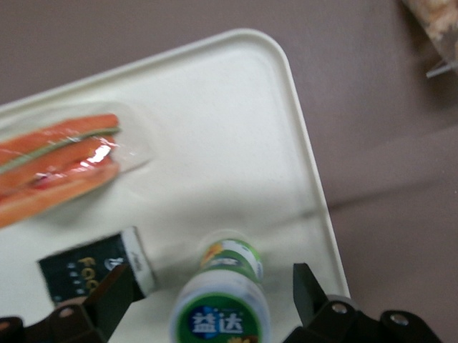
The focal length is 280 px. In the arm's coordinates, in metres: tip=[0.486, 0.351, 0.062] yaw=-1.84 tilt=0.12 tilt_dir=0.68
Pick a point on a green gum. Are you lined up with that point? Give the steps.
Green gum: at (223, 304)
Spot straight below the gripper: (214, 266)
Gap right in the picture ≈ 0.007 m
Gap up in the picture ≈ -0.011 m
Picture right, in the arm's axes = (cos(yaw), sin(yaw)) = (cos(-1.84), sin(-1.84)) = (-0.266, -0.964)
Picture up, in the arm's axes = (-sin(yaw), cos(yaw)) = (0.964, -0.266)
Move = gap right × picture right + gap up × picture up = 0.007 × (-0.266, -0.964) + (-0.011) × (0.964, -0.266) = (-0.012, -0.004) m
Goal = tip + move = (0.486, 0.351) + (-0.012, -0.004) = (0.474, 0.347) m
Length of the move = √((-0.012)² + (-0.004)²) = 0.013 m
Lined up (within 0.02 m)? 0.013 < 0.02, so yes
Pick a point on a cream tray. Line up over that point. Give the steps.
Cream tray: at (236, 107)
Spot straight below the gripper: (214, 266)
Gap right in the picture ≈ 0.009 m
Gap up in the picture ≈ 0.100 m
Picture right, in the arm's axes = (cos(yaw), sin(yaw)) = (cos(-1.84), sin(-1.84)) = (-0.266, -0.964)
Picture up, in the arm's axes = (-sin(yaw), cos(yaw)) = (0.964, -0.266)
Move = gap right × picture right + gap up × picture up = 0.009 × (-0.266, -0.964) + 0.100 × (0.964, -0.266) = (0.094, -0.035) m
Goal = tip + move = (0.486, 0.351) + (0.094, -0.035) = (0.580, 0.316) m
Length of the move = √(0.094² + (-0.035)²) = 0.100 m
Lined up before moving (within 0.02 m)? 0.100 ≥ 0.02, so no
